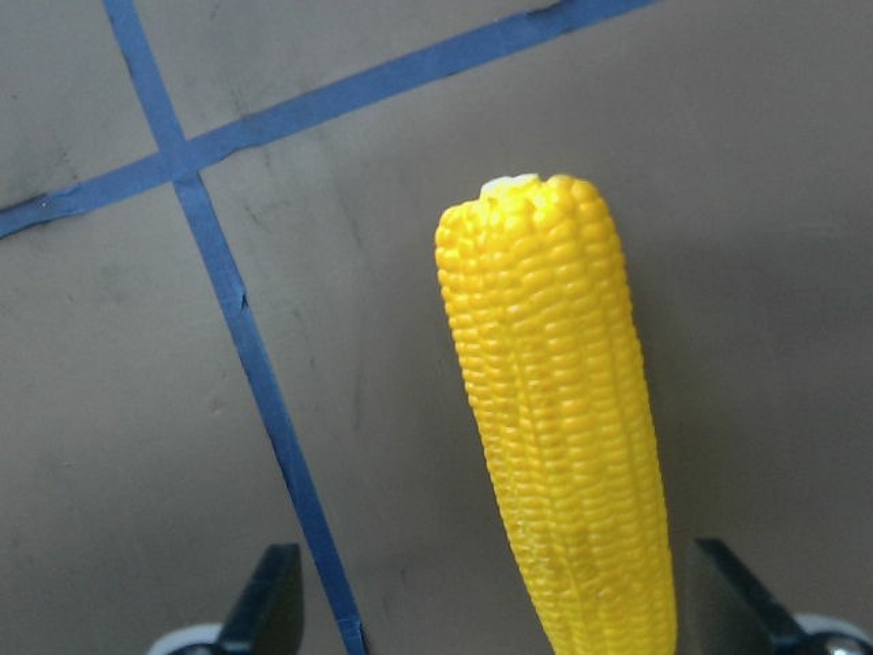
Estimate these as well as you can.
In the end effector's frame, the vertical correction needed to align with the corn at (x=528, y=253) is 3 inches up.
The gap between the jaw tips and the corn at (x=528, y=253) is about 3 inches.
